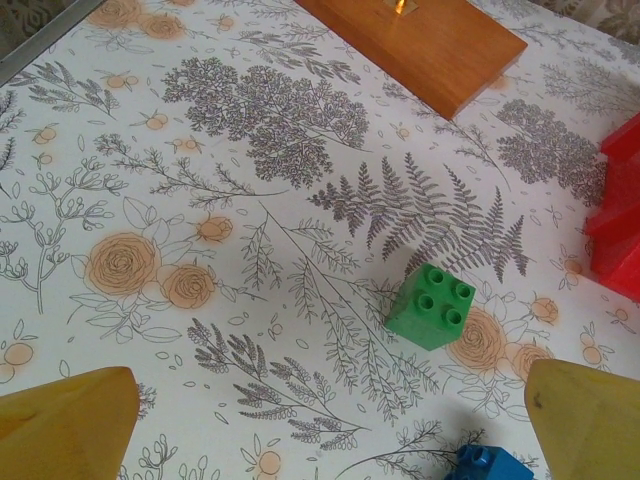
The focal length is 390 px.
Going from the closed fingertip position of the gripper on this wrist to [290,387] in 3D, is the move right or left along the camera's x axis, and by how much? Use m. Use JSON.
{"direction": "left", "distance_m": 0.020}

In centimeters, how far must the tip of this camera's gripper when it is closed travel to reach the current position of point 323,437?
13.0

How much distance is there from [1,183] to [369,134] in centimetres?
24.4

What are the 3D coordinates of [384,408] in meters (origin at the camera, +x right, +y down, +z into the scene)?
(0.034, 0.093, 0.215)

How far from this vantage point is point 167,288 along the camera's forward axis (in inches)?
8.81

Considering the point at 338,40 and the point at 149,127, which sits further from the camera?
the point at 338,40

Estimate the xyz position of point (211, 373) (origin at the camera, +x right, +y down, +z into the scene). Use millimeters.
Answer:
(-60, 71, 208)

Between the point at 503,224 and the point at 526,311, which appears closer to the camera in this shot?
the point at 526,311

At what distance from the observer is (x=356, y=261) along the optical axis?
0.250 metres

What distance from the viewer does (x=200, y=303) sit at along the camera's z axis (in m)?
0.223

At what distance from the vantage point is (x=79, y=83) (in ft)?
0.903

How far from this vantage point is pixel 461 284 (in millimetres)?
207

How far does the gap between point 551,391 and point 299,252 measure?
177 millimetres

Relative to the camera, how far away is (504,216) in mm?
284

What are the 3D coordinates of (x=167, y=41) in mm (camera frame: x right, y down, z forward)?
(-123, -158, 305)

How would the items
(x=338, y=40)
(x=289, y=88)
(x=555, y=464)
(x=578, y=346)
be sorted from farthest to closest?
(x=338, y=40)
(x=289, y=88)
(x=578, y=346)
(x=555, y=464)

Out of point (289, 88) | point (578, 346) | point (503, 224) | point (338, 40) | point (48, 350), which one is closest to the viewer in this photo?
point (48, 350)

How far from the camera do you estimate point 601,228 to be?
272mm

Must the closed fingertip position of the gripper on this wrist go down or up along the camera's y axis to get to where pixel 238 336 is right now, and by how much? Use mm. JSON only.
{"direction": "down", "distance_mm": 20}

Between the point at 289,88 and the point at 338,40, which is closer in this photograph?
the point at 289,88

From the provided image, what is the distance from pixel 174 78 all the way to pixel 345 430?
269 millimetres

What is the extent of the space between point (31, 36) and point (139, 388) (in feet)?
1.131

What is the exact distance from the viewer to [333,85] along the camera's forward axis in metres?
0.313

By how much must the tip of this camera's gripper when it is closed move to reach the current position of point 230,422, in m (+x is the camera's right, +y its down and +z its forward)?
(-0.050, 0.060, 0.106)

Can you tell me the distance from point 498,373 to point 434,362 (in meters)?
0.041

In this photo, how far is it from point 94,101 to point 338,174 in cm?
17.9

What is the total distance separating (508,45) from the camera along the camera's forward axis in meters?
0.344
